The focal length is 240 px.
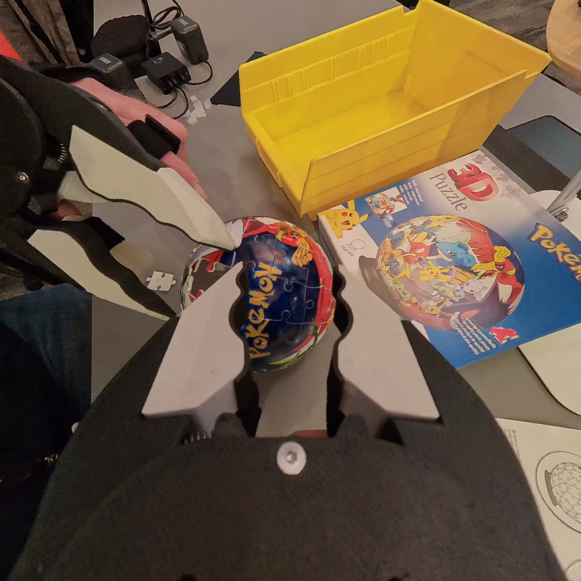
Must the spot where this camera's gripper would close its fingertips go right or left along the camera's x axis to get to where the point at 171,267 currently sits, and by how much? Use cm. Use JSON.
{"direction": "left", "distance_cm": 15.8}

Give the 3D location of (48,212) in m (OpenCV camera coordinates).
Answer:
(-0.142, -0.046, 0.143)

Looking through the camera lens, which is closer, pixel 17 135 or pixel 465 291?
pixel 17 135

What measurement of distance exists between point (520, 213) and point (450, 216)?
0.059 meters

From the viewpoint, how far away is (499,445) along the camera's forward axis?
0.056 meters

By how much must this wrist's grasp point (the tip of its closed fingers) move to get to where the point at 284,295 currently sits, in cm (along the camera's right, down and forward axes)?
(-0.4, 1.8, 0.2)

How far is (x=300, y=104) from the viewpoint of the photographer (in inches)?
14.85

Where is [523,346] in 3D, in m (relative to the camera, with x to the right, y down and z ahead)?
(0.220, 0.053, 0.231)

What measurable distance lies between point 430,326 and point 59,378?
42.9 cm

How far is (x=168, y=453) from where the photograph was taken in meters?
0.050

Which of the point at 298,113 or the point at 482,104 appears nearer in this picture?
the point at 482,104

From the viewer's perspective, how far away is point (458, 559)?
0.125 ft

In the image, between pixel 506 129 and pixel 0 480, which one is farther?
pixel 506 129

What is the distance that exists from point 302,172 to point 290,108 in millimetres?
106

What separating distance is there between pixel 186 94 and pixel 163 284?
464 millimetres

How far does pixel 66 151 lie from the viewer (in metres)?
0.128

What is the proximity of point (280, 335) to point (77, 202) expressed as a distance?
17.2cm

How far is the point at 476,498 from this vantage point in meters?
0.048

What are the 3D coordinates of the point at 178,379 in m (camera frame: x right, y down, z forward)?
(-0.032, 0.025, 0.069)

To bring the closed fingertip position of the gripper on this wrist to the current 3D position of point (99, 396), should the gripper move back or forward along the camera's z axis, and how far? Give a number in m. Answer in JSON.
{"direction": "back", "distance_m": 0.088}

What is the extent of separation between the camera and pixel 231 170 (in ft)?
1.292

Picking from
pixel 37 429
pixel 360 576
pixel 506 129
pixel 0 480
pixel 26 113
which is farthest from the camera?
pixel 506 129

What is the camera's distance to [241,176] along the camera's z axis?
0.384m

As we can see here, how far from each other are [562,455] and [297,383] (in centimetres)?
22.1

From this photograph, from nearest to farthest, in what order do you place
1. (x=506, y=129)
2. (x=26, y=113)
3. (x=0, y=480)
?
(x=26, y=113) → (x=0, y=480) → (x=506, y=129)

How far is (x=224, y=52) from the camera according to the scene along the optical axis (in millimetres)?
576

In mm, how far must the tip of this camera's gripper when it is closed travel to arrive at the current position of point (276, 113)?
339
